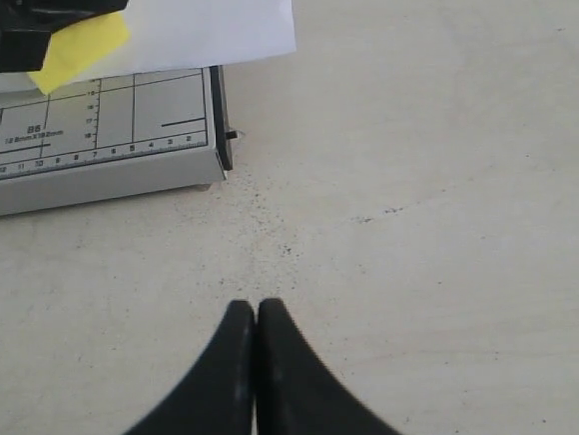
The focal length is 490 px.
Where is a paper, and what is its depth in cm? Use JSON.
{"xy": [87, 41], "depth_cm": 28.1}
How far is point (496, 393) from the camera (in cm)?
21.3
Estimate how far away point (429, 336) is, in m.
0.229
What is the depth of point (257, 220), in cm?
27.1
